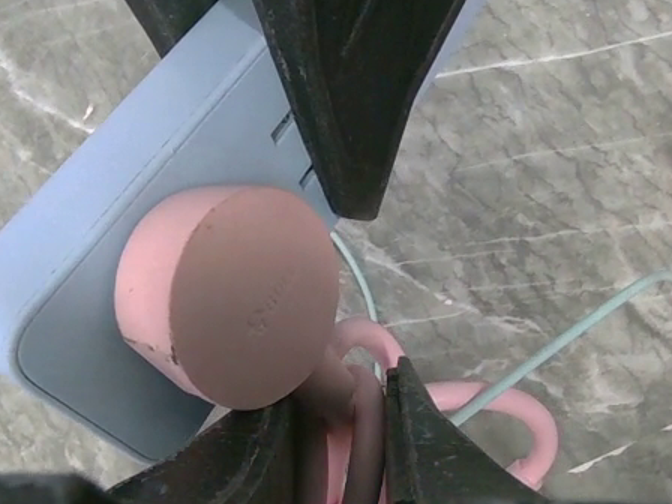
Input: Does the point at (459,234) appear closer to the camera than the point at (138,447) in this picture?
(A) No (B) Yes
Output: A
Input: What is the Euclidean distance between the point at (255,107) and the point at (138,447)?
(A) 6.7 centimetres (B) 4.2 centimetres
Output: A
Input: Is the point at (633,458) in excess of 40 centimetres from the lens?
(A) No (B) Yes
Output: A
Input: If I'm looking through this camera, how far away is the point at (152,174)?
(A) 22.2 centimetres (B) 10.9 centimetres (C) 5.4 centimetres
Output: B
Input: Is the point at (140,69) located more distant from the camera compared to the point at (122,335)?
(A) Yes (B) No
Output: A
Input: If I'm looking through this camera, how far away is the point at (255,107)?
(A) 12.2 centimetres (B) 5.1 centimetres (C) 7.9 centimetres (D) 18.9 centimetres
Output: A
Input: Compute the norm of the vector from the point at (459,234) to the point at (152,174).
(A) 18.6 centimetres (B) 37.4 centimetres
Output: A
